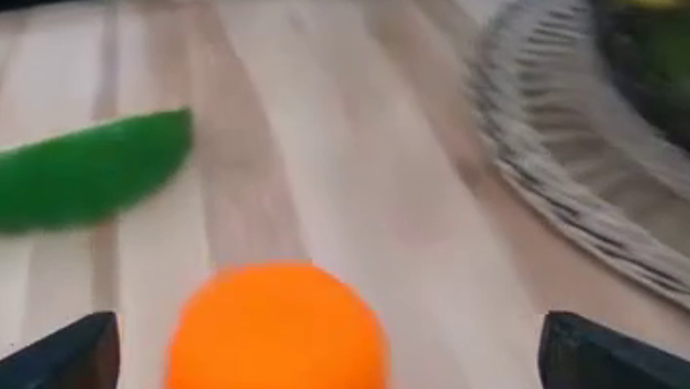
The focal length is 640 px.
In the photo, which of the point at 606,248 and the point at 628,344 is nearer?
the point at 628,344

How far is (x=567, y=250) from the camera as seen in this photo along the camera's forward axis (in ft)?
1.009

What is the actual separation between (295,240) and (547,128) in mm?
159

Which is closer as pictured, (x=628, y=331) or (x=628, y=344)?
(x=628, y=344)

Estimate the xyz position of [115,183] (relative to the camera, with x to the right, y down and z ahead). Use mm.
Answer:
(-116, -6, 311)

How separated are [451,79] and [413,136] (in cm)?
6.5

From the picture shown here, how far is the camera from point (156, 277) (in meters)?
0.288

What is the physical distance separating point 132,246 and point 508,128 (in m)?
0.212

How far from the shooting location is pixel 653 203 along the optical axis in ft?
1.073

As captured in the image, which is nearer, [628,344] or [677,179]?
[628,344]

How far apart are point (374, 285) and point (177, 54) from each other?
0.245m

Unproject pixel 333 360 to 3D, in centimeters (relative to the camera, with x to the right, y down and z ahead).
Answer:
(-0.4, 5.1, 19.2)

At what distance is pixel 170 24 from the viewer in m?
0.476

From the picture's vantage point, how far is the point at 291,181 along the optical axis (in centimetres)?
34.1

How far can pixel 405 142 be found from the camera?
36.7cm

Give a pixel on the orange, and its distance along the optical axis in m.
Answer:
(276, 374), 0.187 m

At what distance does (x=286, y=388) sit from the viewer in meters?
0.184

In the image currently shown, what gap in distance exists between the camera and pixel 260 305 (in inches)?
8.15
